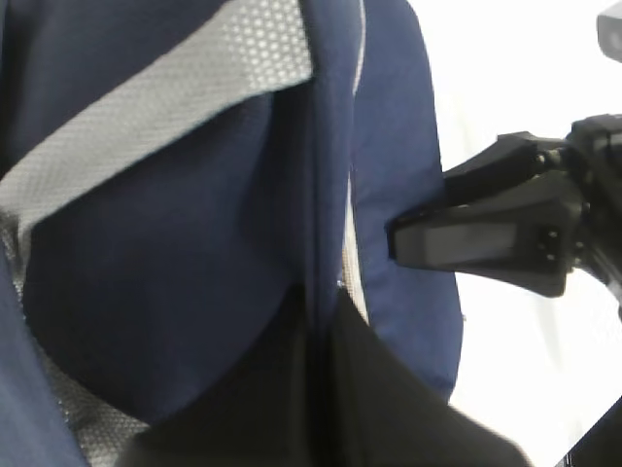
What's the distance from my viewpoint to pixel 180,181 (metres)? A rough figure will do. About 0.12 metres from the camera.
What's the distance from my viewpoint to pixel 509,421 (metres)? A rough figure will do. About 0.48 metres from the camera.
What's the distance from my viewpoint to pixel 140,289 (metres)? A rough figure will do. About 0.13 metres from the camera.
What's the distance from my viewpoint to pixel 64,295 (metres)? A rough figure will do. About 0.13 metres from the camera.
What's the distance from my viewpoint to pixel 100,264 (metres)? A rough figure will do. About 0.13 metres from the camera.
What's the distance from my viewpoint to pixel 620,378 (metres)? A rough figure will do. About 0.58 metres from the camera.
